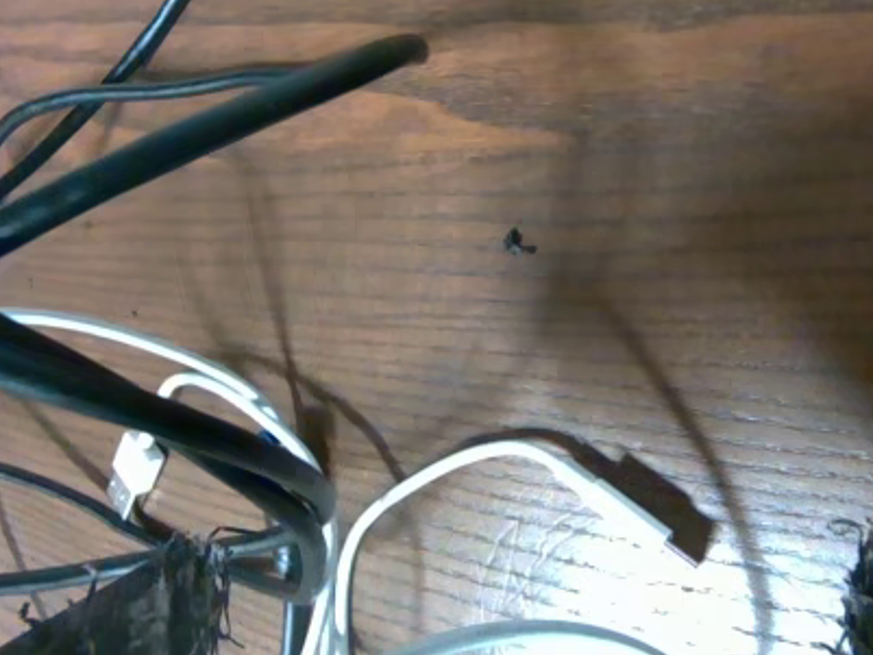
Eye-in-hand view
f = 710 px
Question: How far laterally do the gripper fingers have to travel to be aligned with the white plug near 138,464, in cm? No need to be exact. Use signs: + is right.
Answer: -11

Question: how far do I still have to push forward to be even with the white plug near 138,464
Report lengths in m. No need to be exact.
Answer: 0.10

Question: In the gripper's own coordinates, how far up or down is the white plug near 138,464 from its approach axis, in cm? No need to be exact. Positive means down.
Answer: 4

